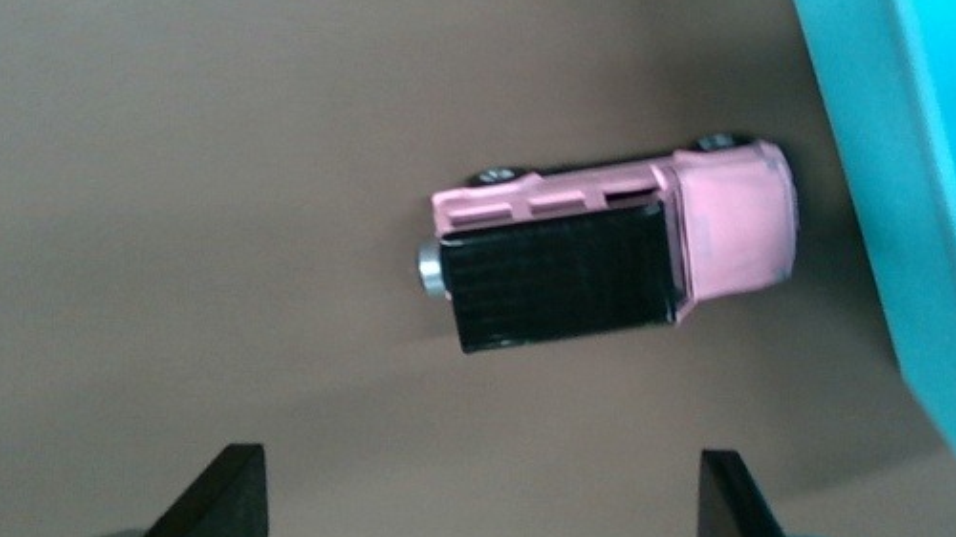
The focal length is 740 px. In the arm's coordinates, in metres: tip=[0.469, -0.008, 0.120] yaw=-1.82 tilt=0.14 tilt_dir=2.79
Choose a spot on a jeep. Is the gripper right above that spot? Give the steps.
Jeep: pixel (725, 220)
Where the gripper would land: (505, 313)
Offset right in the image ~ 0.075 m
Offset up in the image ~ 0.026 m
Image right, in the arm's axes = (cos(yaw), sin(yaw)) = (cos(-1.82), sin(-1.82)) = (-0.247, -0.969)
Image up, in the arm's axes = (-sin(yaw), cos(yaw)) = (0.969, -0.247)
Move = offset right * image right + offset up * image up = 0.075 * (-0.247, -0.969) + 0.026 * (0.969, -0.247) = (0.007, -0.079) m
Target = tip + move = (0.469, -0.008) + (0.007, -0.079) = (0.476, -0.087) m
Length of the move = sqrt(0.007**2 + (-0.079)**2) = 0.079 m
Lined up (within 0.02 m)? 0.079 >= 0.02, so no
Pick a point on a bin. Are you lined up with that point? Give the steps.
Bin: pixel (935, 20)
Where the gripper would land: (505, 313)
Offset right in the image ~ 0.153 m
Offset up in the image ~ 0.091 m
Image right, in the arm's axes = (cos(yaw), sin(yaw)) = (cos(-1.82), sin(-1.82)) = (-0.247, -0.969)
Image up, in the arm's axes = (-sin(yaw), cos(yaw)) = (0.969, -0.247)
Move = offset right * image right + offset up * image up = 0.153 * (-0.247, -0.969) + 0.091 * (0.969, -0.247) = (0.050, -0.171) m
Target = tip + move = (0.469, -0.008) + (0.050, -0.171) = (0.519, -0.179) m
Length of the move = sqrt(0.050**2 + (-0.171)**2) = 0.178 m
Lined up (within 0.02 m)? 0.178 >= 0.02, so no
